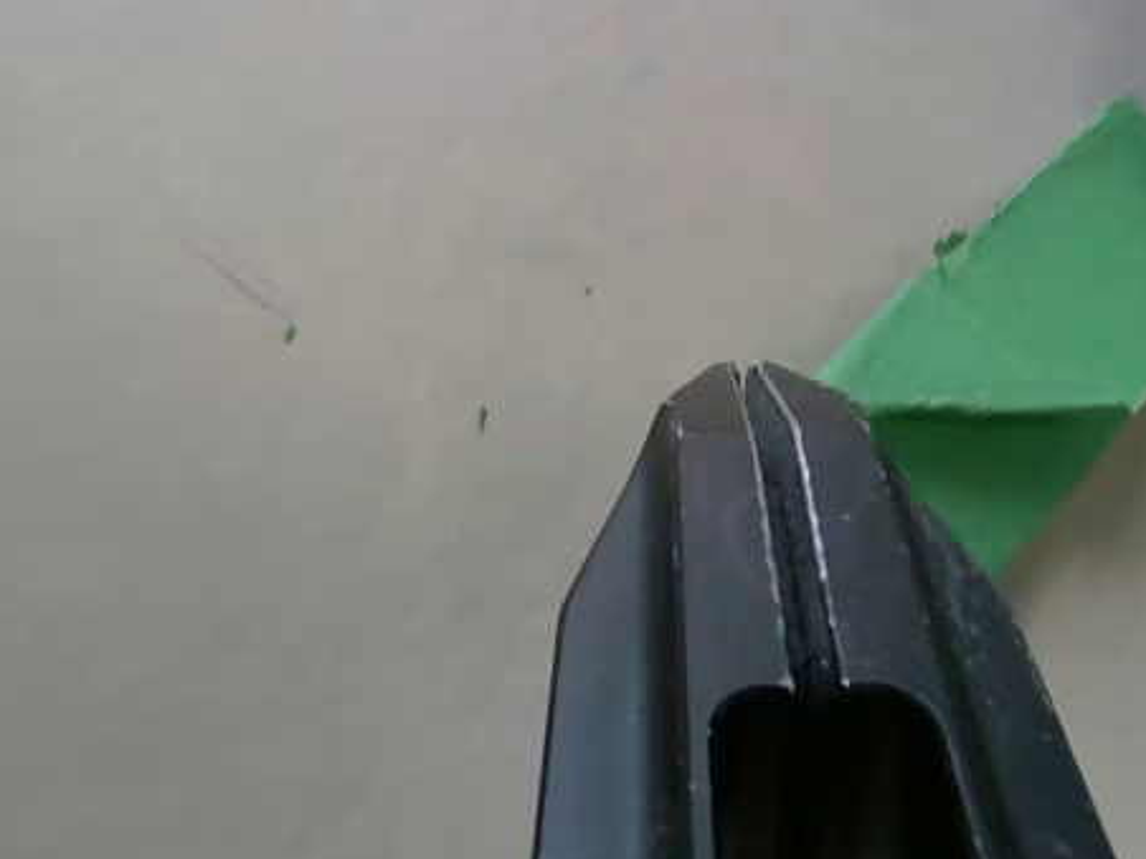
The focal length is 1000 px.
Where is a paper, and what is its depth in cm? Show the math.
Location: (997, 376)
Opposite edges: (956, 234), (1142, 402)
Size in pixels = √((1142 - 956)² + (402 - 234)²) = 251 px
Actual size ≈ 3.7 cm
Distance from the camera = focal length × actual size / size in pixels = 1000 × 3.7 / 251 = 14.7 cm
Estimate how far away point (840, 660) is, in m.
0.059
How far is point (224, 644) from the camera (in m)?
0.106
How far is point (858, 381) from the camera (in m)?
0.139
